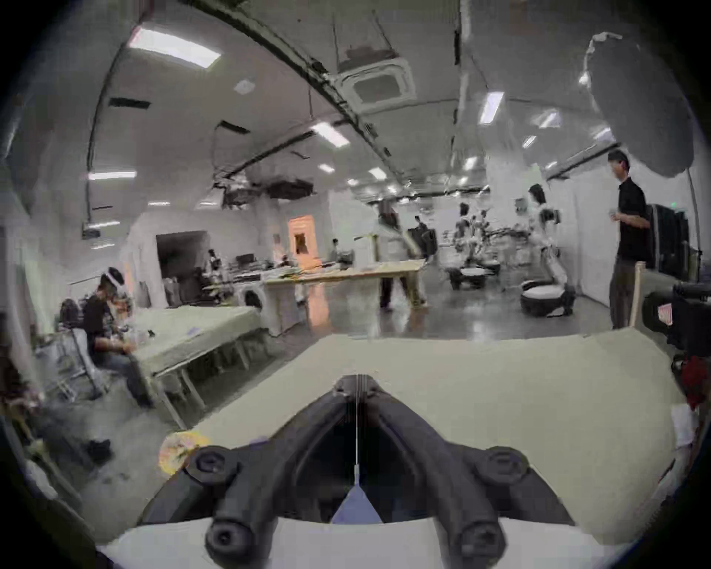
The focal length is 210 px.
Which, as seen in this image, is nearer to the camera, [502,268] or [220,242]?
[502,268]

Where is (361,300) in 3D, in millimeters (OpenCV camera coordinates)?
(115, 288, 3940)

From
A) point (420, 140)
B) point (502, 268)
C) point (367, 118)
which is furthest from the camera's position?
point (420, 140)

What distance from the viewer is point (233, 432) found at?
521 millimetres

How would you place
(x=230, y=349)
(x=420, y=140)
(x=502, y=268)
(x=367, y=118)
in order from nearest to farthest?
1. (x=230, y=349)
2. (x=502, y=268)
3. (x=367, y=118)
4. (x=420, y=140)

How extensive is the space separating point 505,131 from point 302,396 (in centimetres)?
695.9

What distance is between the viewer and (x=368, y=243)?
2.045m

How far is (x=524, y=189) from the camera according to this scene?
154.20 inches

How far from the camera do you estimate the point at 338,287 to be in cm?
550.6

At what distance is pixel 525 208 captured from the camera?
402.7 centimetres

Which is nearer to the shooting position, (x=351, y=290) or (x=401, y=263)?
(x=401, y=263)

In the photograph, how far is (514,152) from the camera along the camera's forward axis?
3785 mm

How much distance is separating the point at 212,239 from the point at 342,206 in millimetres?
4789

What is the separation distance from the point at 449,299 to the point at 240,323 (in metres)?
2.934

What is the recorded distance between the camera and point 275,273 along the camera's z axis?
2474 millimetres

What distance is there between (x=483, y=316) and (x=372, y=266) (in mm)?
1542

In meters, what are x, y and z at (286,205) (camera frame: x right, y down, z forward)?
(-2.598, -3.005, 7.250)

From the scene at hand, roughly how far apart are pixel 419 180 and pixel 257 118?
6.236 metres

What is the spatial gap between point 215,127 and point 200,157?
1423mm

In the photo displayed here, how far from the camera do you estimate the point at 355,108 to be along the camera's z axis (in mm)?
2577

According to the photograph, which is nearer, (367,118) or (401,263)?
(401,263)

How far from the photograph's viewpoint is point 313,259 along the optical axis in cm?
760.0

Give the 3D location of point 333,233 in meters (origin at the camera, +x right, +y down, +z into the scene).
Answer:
(-0.777, -1.795, 7.134)
